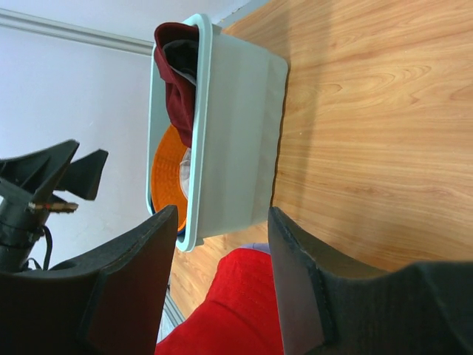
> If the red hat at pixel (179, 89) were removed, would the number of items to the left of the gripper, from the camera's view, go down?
yes
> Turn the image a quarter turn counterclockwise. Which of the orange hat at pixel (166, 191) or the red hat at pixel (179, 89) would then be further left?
the red hat
